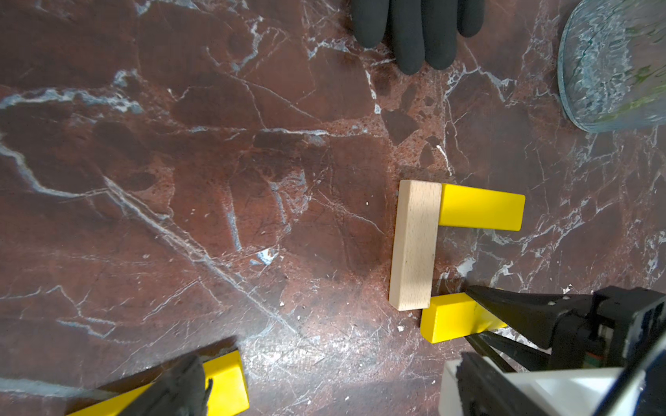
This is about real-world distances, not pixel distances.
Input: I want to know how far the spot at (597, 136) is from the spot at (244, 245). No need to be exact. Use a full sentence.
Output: The distance from the spot at (597, 136) to the spot at (244, 245) is 0.37 m.
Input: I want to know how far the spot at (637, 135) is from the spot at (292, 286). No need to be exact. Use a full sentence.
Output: The distance from the spot at (637, 135) to the spot at (292, 286) is 0.43 m.
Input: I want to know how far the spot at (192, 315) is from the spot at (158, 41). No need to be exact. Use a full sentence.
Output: The distance from the spot at (192, 315) to the spot at (158, 41) is 0.14 m.
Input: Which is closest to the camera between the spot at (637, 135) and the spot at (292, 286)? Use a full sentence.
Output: Between the spot at (292, 286) and the spot at (637, 135), the nearer to the camera turns out to be the spot at (292, 286).
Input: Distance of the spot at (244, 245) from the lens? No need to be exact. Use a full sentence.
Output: Seen from the camera, the spot at (244, 245) lies at a depth of 0.16 m.
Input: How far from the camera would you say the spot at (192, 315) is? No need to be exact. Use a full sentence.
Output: The range from the camera to the spot at (192, 315) is 0.15 m.
